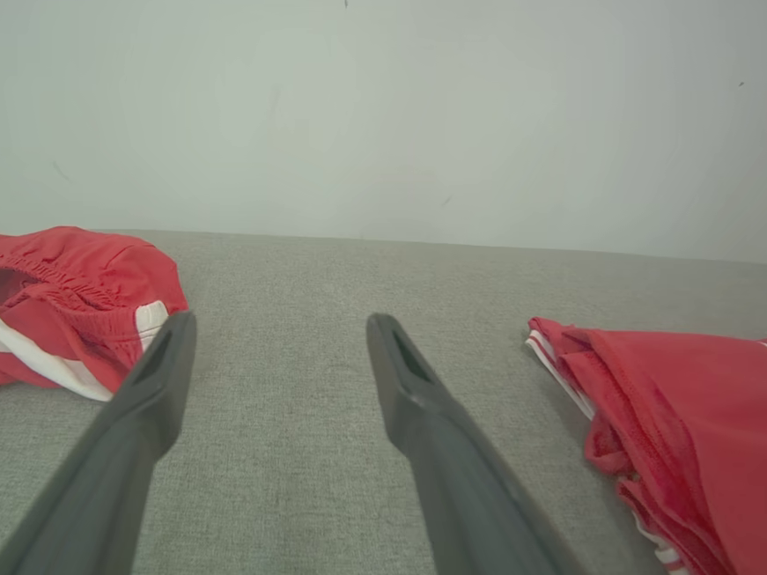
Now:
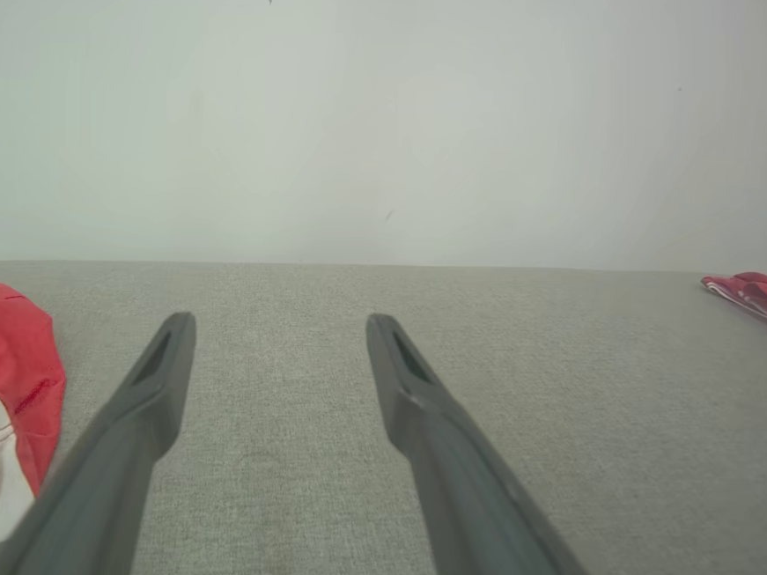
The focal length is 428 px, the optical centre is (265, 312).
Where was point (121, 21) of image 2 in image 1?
[217, 24]
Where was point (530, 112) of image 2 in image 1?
[590, 105]
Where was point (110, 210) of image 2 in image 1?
[195, 190]
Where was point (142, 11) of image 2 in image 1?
[235, 15]
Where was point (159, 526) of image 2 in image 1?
[270, 405]
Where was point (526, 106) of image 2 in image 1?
[586, 99]
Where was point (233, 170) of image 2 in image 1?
[306, 156]
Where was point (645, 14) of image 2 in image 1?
[708, 12]
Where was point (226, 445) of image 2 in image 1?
[315, 359]
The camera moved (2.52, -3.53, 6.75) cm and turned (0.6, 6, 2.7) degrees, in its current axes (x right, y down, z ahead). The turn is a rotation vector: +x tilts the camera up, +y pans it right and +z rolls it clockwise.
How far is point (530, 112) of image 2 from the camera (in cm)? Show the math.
Same point in image 1: (590, 105)
Lens distortion: too large to triangulate
Depth ≈ 55.5 cm
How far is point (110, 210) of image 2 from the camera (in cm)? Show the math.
Same point in image 1: (195, 190)
Lens distortion: small
Without the rotation = (195, 190) rotated by (-0.6, -6, -2.7) degrees = (143, 197)
Disparity in x = 143 − 110 = 33 px
Pixels from centre = 143 − 265 = -122 px
Depth = (focal length × move right − pixels from centre × move ahead) ÷ disparity = (428 × 2.52 − (-122) × 6.75) ÷ 33 = (1078.56 − (-823.5)) ÷ 33 = 1902.06 ÷ 33 = 57.6 cm
